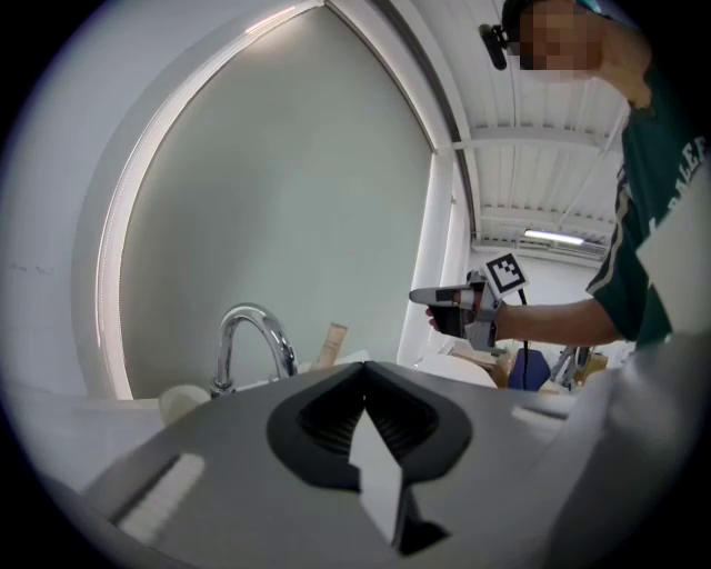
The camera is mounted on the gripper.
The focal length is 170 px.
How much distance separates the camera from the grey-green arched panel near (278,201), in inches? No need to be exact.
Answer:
approx. 17 in
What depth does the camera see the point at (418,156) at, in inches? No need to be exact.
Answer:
approx. 45 in
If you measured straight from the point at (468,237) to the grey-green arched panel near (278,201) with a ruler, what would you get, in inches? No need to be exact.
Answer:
approx. 135 in
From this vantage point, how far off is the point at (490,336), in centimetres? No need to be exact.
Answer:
approx. 21 cm
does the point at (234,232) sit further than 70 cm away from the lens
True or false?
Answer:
false
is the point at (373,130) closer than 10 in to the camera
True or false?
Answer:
false
